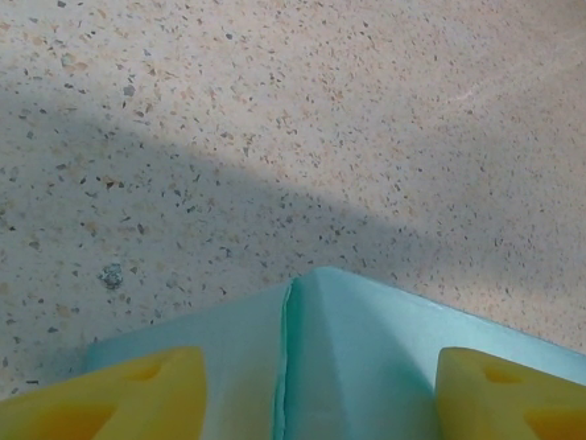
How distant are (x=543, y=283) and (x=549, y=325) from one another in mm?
30

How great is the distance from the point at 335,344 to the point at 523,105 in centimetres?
41.2

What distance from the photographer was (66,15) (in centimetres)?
18.8

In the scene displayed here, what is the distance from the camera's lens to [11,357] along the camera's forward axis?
0.152m

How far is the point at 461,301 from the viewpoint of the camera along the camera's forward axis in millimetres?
296

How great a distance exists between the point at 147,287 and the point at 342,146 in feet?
0.424

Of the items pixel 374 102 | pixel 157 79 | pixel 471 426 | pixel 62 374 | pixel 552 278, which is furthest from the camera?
pixel 552 278

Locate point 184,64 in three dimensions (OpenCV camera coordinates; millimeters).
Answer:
(-46, -66, 216)

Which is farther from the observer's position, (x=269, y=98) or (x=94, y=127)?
(x=269, y=98)

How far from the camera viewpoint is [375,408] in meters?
0.077

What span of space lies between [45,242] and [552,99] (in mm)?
468

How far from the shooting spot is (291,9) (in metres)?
0.269

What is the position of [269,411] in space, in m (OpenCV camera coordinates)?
(-0.004, 0.030, 0.082)

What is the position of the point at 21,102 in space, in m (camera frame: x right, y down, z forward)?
(-0.090, -0.039, 0.170)

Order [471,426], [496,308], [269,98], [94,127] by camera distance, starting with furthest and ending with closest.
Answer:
[496,308] > [269,98] > [94,127] > [471,426]

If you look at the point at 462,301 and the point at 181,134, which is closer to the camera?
the point at 181,134

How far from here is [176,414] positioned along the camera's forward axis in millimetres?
81

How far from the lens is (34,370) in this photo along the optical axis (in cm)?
15.4

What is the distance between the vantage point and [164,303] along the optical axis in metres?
0.184

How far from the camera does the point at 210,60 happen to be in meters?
0.225

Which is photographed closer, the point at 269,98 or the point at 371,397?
the point at 371,397

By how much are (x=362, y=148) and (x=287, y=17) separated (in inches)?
3.14

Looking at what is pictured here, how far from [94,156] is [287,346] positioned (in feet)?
0.404
